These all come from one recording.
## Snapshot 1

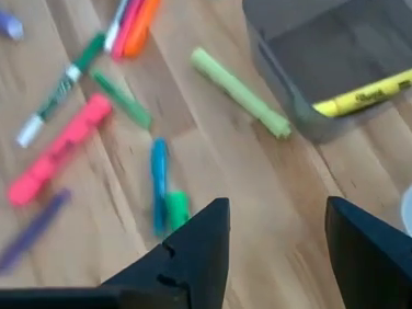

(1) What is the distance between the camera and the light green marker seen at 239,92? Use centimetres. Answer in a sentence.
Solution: It's roughly 33.5cm from the lens.
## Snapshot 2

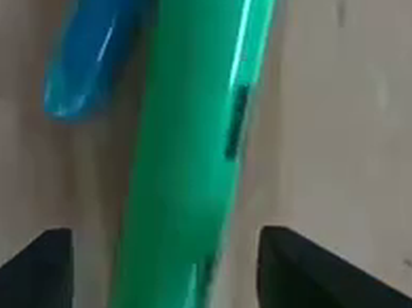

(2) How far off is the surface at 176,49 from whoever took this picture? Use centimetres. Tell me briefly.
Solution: About 10.6cm.
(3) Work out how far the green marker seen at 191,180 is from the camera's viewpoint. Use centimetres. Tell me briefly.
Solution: Roughly 10.8cm.
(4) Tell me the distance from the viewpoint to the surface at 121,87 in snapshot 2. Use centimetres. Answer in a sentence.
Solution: It's 11.9cm away.
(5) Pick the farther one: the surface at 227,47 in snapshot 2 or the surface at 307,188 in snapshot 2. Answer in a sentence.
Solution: The farther one is the surface at 307,188 in snapshot 2.
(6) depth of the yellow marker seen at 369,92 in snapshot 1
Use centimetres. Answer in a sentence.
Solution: It's 31.0cm away.
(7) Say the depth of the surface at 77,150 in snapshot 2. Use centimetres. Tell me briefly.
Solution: Approximately 12.1cm.
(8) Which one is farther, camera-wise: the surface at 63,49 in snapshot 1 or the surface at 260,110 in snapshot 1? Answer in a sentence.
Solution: The more distant is the surface at 63,49 in snapshot 1.
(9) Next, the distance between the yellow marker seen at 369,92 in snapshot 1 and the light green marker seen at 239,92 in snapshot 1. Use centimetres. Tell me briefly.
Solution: Straight line: 12.1cm.
